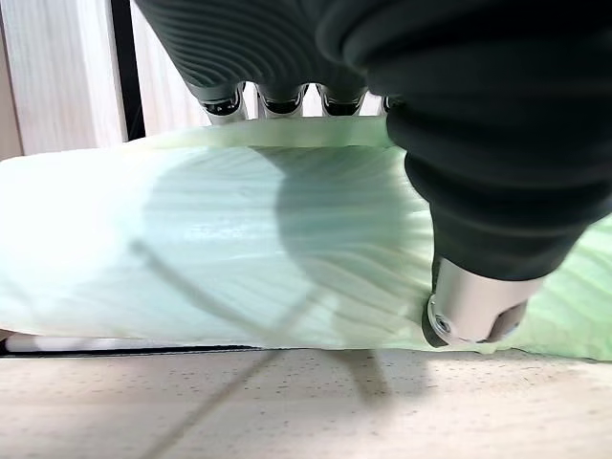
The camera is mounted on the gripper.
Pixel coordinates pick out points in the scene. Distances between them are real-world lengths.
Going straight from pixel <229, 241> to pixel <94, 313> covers 2.2 in.
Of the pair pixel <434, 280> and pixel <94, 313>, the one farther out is pixel <94, 313>.
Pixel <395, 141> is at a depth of 2.5 in.
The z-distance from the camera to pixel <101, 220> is 4.3 in.
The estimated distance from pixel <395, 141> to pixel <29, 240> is 5.1 in.
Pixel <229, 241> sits 4.0 in from the camera.
